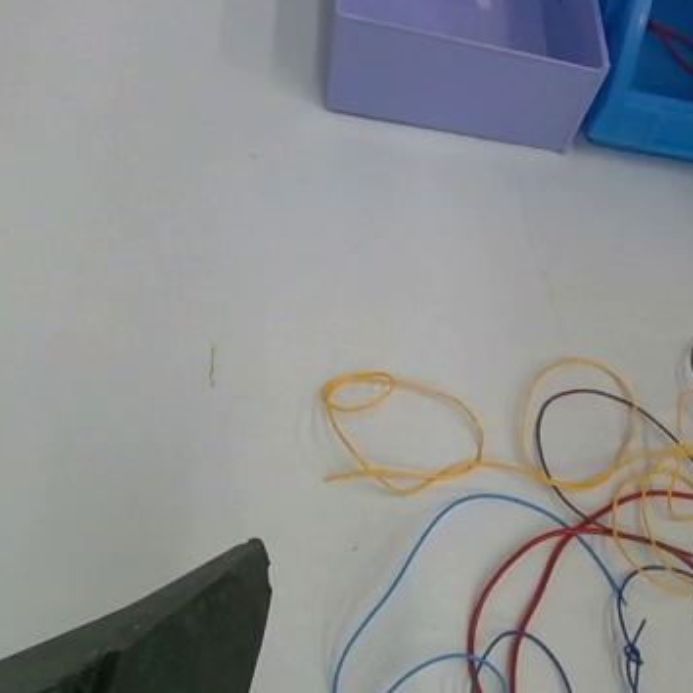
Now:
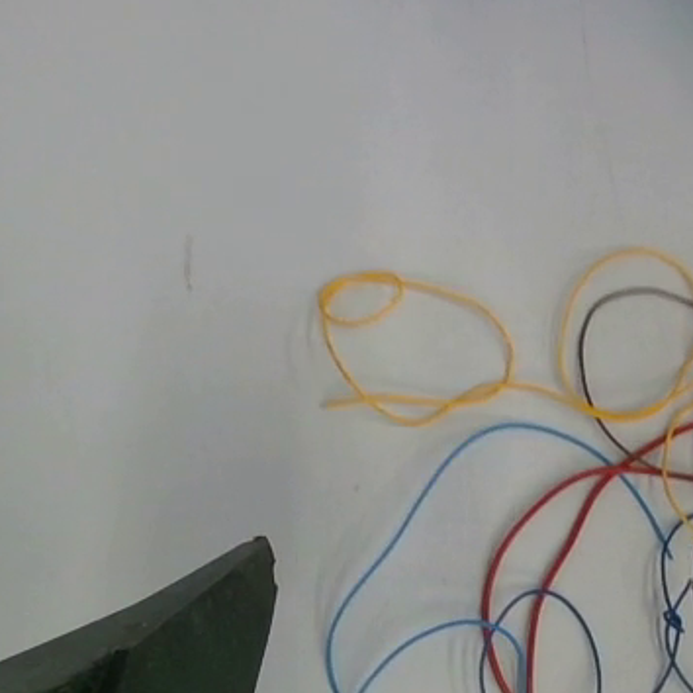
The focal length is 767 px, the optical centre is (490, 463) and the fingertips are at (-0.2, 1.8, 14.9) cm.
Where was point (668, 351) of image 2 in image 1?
[608, 436]
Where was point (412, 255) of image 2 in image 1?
[399, 360]
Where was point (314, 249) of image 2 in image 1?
[319, 354]
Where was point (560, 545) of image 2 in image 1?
[532, 594]
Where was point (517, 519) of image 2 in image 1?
[494, 573]
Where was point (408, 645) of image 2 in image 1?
[404, 682]
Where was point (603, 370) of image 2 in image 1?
[558, 452]
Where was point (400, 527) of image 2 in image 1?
[394, 581]
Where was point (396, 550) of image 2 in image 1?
[391, 600]
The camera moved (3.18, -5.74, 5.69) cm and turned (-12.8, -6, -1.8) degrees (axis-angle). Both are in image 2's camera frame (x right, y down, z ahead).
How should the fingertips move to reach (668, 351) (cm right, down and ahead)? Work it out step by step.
In image 1: (608, 436)
Lens distortion: small
Without the rotation = (608, 436) rotated by (12.8, 6, 1.8) degrees = (701, 263)
Disparity in y = 263 - 351 = -88 px
Pixels from centre = 263 - 463 = -200 px
Depth = (focal length * move down - pixels from centre * move ahead) / disparity = (767 * (-5.74) - (-200) * 5.69) / (-88) = (-4402.58 - (-1138)) / (-88) = -3264.58 / (-88) = 37.1 cm
Right of the camera = (x - centre x) * depth / focal length = (668 - 490) * 37.1 / 767 = 8.6 cm
Down from the camera = (y - centre y) * depth / focal length = (351 - 463) * 37.1 / 767 = -5.4 cm
From the fingertips = (right, down, depth) - fingertips = (8.6, -5.4, 37.1) - (-0.2, 1.8, 14.9) = (8.8, -7.2, 22.2) cm
Would the fingertips close on that exact spot? no
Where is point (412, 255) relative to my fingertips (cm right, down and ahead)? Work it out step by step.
In image 1: (399, 360)
Lens distortion: small
Without the rotation = (399, 360) rotated by (12.8, 6, 1.8) degrees = (483, 177)
Disparity in y = 177 - 255 = -78 px
Pixels from centre = 177 - 463 = -286 px
Depth = (focal length * move down - pixels from centre * move ahead) / disparity = (767 * (-5.74) - (-286) * 5.69) / (-78) = (-4402.58 - (-1627.34)) / (-78) = -2775.24 / (-78) = 35.6 cm
Right of the camera = (x - centre x) * depth / focal length = (412 - 490) * 35.6 / 767 = -3.6 cm
Down from the camera = (y - centre y) * depth / focal length = (255 - 463) * 35.6 / 767 = -9.7 cm
From the fingertips = (right, down, depth) - fingertips = (-3.6, -9.7, 35.6) - (-0.2, 1.8, 14.9) = (-3.4, -11.5, 20.7) cm
Would the fingertips close on that exact spot? no
